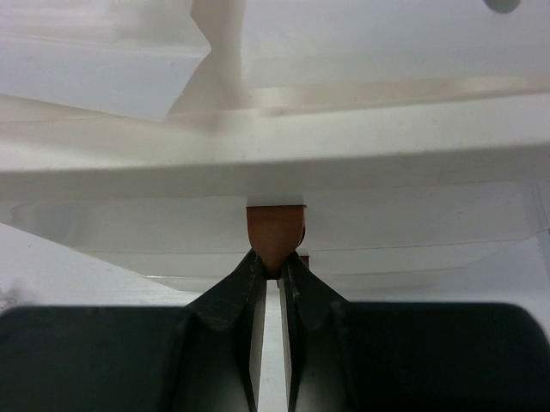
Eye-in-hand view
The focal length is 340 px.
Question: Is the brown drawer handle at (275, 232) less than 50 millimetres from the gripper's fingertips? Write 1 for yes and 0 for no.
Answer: 1

